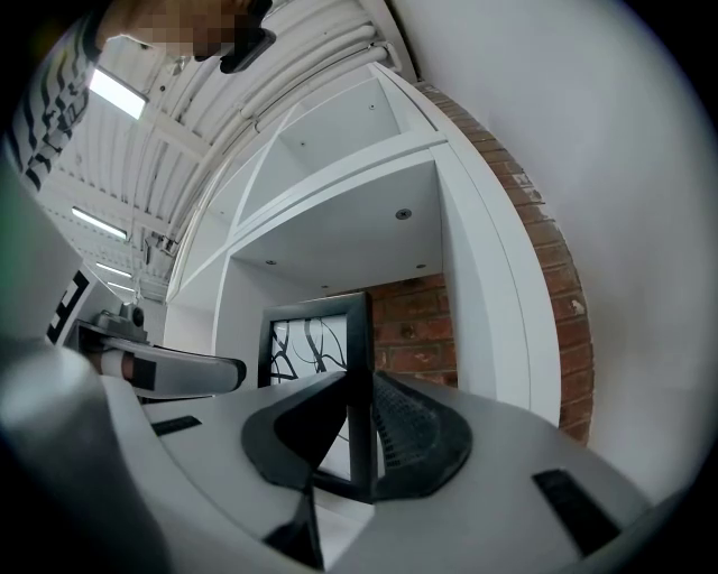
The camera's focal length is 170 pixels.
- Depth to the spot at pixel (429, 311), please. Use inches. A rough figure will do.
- I'd estimate 14 inches.
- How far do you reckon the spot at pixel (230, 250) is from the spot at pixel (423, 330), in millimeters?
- 379 millimeters
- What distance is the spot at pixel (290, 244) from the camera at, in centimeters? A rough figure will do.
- I'd say 19 centimeters.
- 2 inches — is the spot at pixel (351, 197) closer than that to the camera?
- No.
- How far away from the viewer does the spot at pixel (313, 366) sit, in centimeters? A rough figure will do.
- Looks like 13 centimeters.
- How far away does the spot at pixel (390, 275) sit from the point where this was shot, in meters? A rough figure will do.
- 0.29 meters from the camera.
